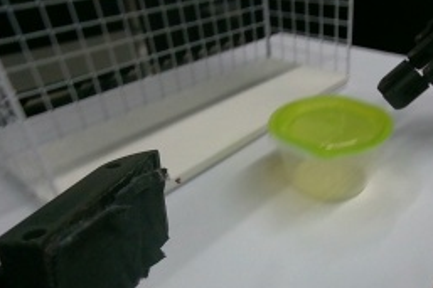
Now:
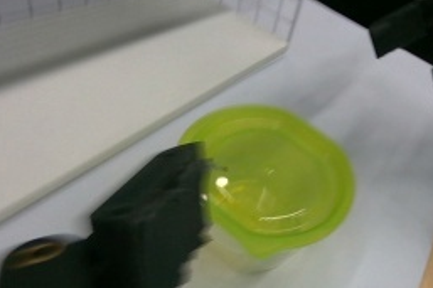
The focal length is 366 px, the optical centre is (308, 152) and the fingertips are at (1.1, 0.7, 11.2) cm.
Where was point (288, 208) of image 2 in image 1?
[346, 140]
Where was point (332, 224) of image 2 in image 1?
[376, 139]
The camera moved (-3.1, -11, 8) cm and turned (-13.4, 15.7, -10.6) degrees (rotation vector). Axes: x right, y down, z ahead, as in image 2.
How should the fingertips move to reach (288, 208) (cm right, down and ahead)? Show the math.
Same point in image 1: (346, 140)
Lens distortion: small
Without the rotation = (346, 140) rotated by (13.4, -15.7, 10.6) degrees = (255, 50)
Shift in y = 50 - 208 = -158 px
Pixels from centre = 50 - 152 = -102 px
Depth = (focal length × move down - pixels from centre × move ahead) / shift = (366 × (-11) - (-102) × 8) / (-158) = (-4026 - (-816)) / (-158) = -3210 / (-158) = 20.3 cm
Right of the camera = (x - centre x) × depth / focal length = (288 - 308) × 20.3 / 366 = -1.1 cm
Down from the camera = (y - centre y) × depth / focal length = (208 - 152) × 20.3 / 366 = 3.1 cm
From the fingertips = (right, down, depth) - fingertips = (-1.1, 3.1, 20.3) - (1.1, 0.7, 11.2) = (-2.2, 2.4, 9.1) cm
Would the fingertips close on that exact spot? no
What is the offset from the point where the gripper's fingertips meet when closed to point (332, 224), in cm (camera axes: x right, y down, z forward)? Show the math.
Same point in image 1: (376, 139)
Lens distortion: small
Without the rotation = (376, 139) rotated by (13.4, -15.7, 10.6) degrees = (285, 56)
Shift in y = 56 - 224 = -168 px
Pixels from centre = 56 - 152 = -96 px
Depth = (focal length × move down - pixels from centre × move ahead) / shift = (366 × (-11) - (-96) × 8) / (-168) = (-4026 - (-768)) / (-168) = -3258 / (-168) = 19.4 cm
Right of the camera = (x - centre x) × depth / focal length = (332 - 308) × 19.4 / 366 = 1.3 cm
Down from the camera = (y - centre y) × depth / focal length = (224 - 152) × 19.4 / 366 = 3.8 cm
From the fingertips = (right, down, depth) - fingertips = (1.3, 3.8, 19.4) - (1.1, 0.7, 11.2) = (0.2, 3.1, 8.2) cm
Would the fingertips close on that exact spot? no
